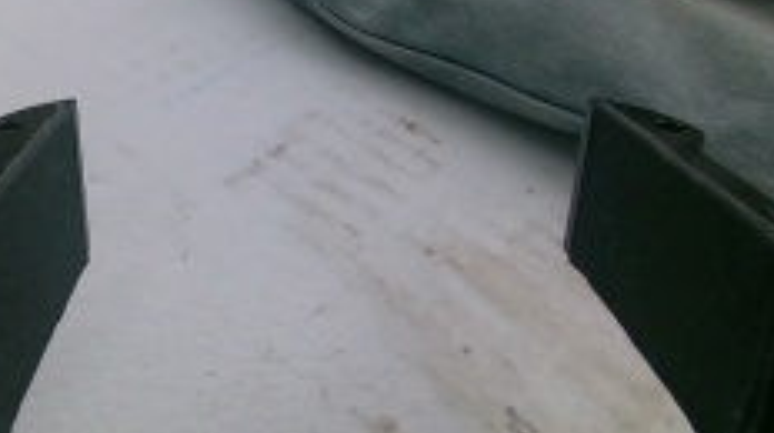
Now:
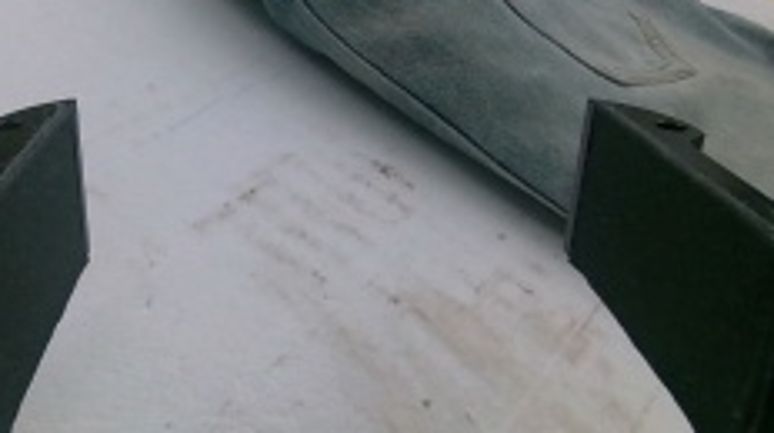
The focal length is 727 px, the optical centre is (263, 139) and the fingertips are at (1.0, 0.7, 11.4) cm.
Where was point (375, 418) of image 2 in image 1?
[416, 364]
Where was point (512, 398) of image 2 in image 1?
[550, 344]
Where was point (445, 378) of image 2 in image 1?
[483, 325]
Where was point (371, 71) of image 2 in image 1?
[385, 45]
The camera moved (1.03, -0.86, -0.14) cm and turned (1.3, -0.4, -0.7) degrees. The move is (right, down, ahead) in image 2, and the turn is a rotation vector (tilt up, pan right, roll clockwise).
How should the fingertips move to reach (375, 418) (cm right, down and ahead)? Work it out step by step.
Match in image 1: (416, 364)
Lens distortion: small
With the camera's turn undone = (416, 364) rotated by (-1.3, 0.4, 0.7) degrees = (420, 384)
Shift in x = 420 - 375 = 45 px
Pixels from centre = 420 - 263 = 157 px
Depth = (focal length * move right - pixels from centre * move ahead) / shift = (727 * 1.03 - 157 * (-0.14)) / 45 = (748.81 - (-21.98)) / 45 = 770.79 / 45 = 17.1 cm
Right of the camera = (x - centre x) * depth / focal length = (375 - 263) * 17.1 / 727 = 2.6 cm
Down from the camera = (y - centre y) * depth / focal length = (418 - 139) * 17.1 / 727 = 6.6 cm
Offset = (right, down, depth) - fingertips = (2.6, 6.6, 17.1) - (1.0, 0.7, 11.4) = (1.6, 5.9, 5.7) cm
Is that point where the fingertips would close? no
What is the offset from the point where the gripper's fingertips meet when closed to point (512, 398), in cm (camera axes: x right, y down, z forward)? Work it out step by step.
Match in image 1: (550, 344)
Lens distortion: small
With the camera's turn undone = (550, 344) rotated by (-1.3, 0.4, 0.7) degrees = (555, 366)
Shift in x = 555 - 512 = 43 px
Pixels from centre = 555 - 263 = 292 px
Depth = (focal length * move right - pixels from centre * move ahead) / shift = (727 * 1.03 - 292 * (-0.14)) / 43 = (748.81 - (-40.88)) / 43 = 789.69 / 43 = 18.4 cm
Right of the camera = (x - centre x) * depth / focal length = (512 - 263) * 18.4 / 727 = 6.3 cm
Down from the camera = (y - centre y) * depth / focal length = (398 - 139) * 18.4 / 727 = 6.6 cm
Offset = (right, down, depth) - fingertips = (6.3, 6.6, 18.4) - (1.0, 0.7, 11.4) = (5.3, 5.9, 7.0) cm
Is that point where the fingertips would close? no
